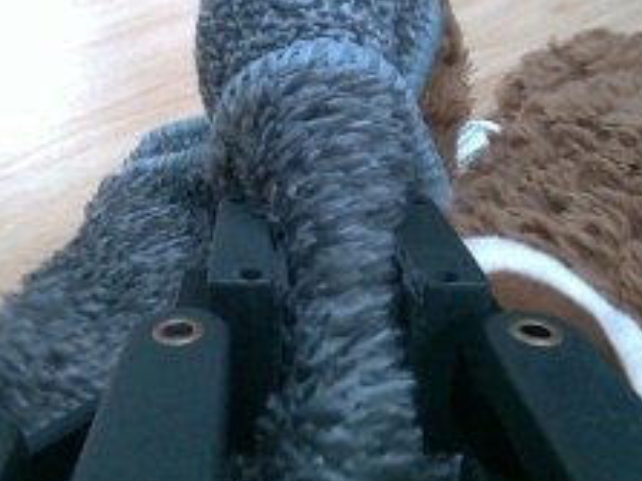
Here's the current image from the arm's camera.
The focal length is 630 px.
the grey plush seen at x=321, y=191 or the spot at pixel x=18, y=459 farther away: the grey plush seen at x=321, y=191
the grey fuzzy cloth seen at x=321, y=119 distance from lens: 0.101 m
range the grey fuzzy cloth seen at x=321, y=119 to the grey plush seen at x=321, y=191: 0.012 m
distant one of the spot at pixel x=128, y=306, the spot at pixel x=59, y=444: the spot at pixel x=128, y=306
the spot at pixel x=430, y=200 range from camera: 0.109 m
